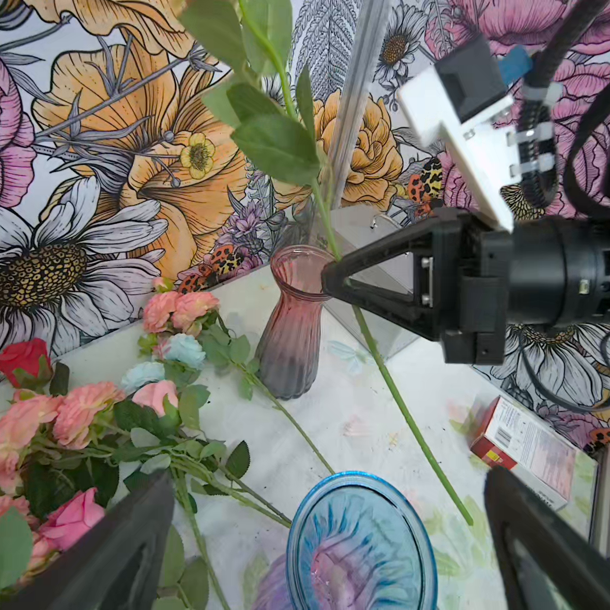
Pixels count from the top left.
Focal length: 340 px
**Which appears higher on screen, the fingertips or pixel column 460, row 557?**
In the photo, the fingertips appear higher than pixel column 460, row 557.

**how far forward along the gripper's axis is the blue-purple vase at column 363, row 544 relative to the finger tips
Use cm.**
The forward offset of the blue-purple vase at column 363, row 544 from the gripper's fingertips along the gripper's axis is 9.4 centimeters.

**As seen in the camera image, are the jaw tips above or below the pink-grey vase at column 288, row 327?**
In the camera image, the jaw tips are below the pink-grey vase at column 288, row 327.

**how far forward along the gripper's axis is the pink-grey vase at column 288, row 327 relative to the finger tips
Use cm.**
The forward offset of the pink-grey vase at column 288, row 327 from the gripper's fingertips along the gripper's axis is 33.0 centimeters.

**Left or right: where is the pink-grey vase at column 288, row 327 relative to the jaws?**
Relative to the gripper, the pink-grey vase at column 288, row 327 is on the left.

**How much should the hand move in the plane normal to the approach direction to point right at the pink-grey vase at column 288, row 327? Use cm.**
To center the pink-grey vase at column 288, row 327 on the tool axis, the gripper moves 6.0 centimeters to the left and 15.5 centimeters down.

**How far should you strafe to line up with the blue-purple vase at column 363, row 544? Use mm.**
The lateral move that lines the hand up with the blue-purple vase at column 363, row 544 is 23 millimeters to the right.

